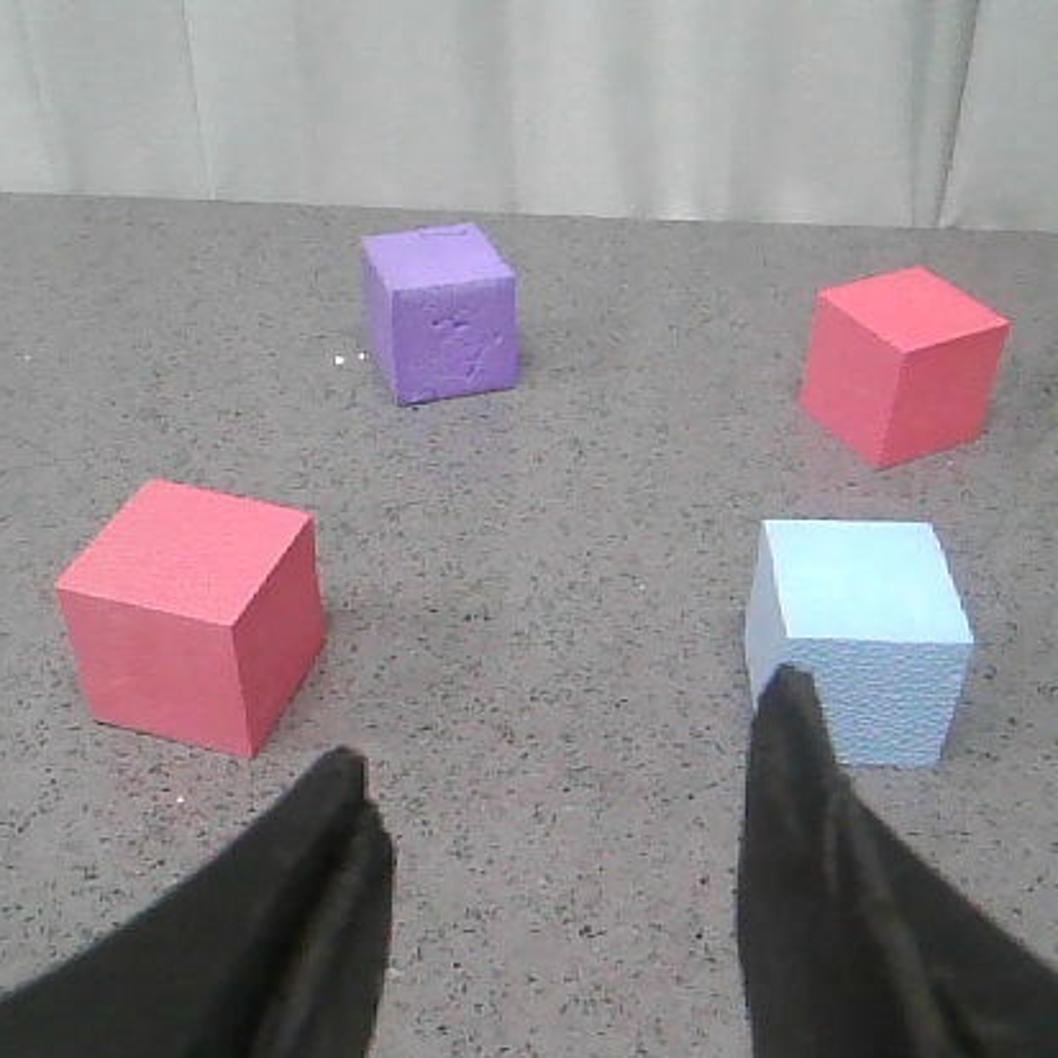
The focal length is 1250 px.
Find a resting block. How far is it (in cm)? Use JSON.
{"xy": [903, 344], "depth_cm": 53.4}
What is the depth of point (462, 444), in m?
0.575
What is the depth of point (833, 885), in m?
0.098
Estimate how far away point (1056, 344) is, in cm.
66.6
